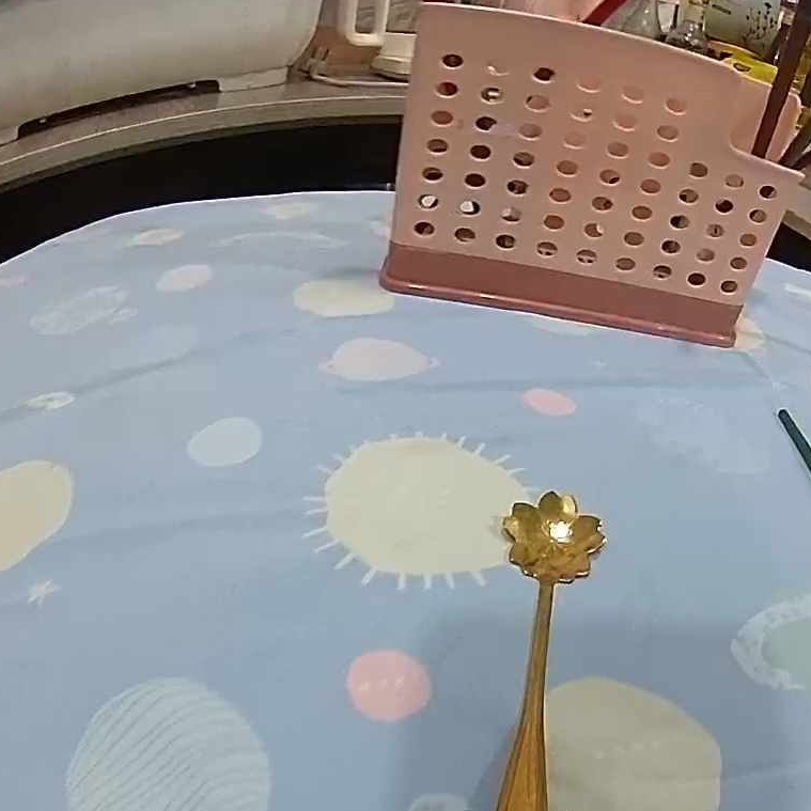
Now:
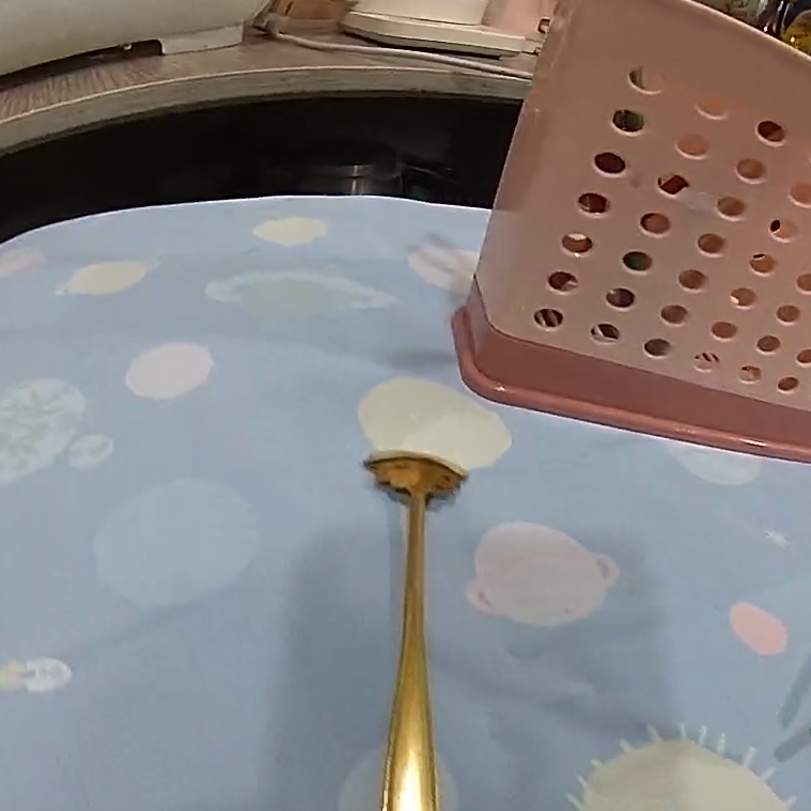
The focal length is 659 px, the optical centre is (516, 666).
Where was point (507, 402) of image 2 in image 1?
[408, 293]
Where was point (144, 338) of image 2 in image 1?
[171, 265]
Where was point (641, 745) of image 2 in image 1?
[411, 440]
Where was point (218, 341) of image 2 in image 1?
[218, 266]
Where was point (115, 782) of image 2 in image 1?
[79, 440]
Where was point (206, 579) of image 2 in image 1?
[168, 363]
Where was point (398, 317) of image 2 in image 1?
[344, 251]
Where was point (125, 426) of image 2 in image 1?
[146, 304]
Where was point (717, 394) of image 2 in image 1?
[564, 276]
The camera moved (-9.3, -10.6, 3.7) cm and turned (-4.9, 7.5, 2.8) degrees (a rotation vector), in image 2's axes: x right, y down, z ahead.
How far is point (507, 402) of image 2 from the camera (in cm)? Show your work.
Match in image 1: (408, 293)
Lens distortion: too large to triangulate
Depth ~ 20.7 cm
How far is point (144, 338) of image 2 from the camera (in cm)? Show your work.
Match in image 1: (171, 265)
Lens distortion: too large to triangulate
Depth ~ 18.0 cm
